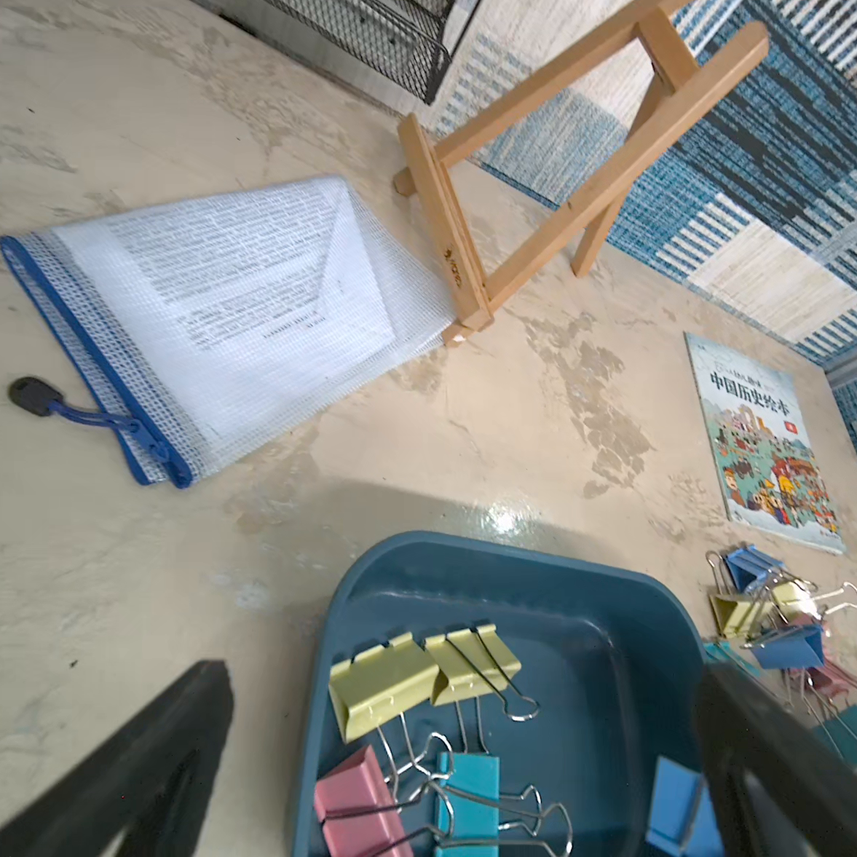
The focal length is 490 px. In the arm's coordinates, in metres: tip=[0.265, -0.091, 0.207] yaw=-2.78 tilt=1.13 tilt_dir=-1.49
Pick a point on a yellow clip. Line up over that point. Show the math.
Yellow clip: at (377, 685)
Going straight down, the gripper lands at: (267, 724)
Gap right in the image ≈ 0.045 m
Gap up in the image ≈ 0.015 m
Image right, in the arm's axes = (cos(yaw), sin(yaw)) = (cos(-2.78), sin(-2.78)) = (-0.935, -0.354)
Image up, in the arm's axes = (-sin(yaw), cos(yaw)) = (0.354, -0.935)
Move = gap right × image right + gap up × image up = 0.045 × (-0.935, -0.354) + 0.015 × (0.354, -0.935) = (-0.037, -0.030) m
Goal = tip + move = (0.265, -0.091) + (-0.037, -0.030) = (0.228, -0.121) m
Length of the move = √((-0.037)² + (-0.030)²) = 0.048 m
Already lined up (within 0.02 m)? 0.048 ≥ 0.02, so no
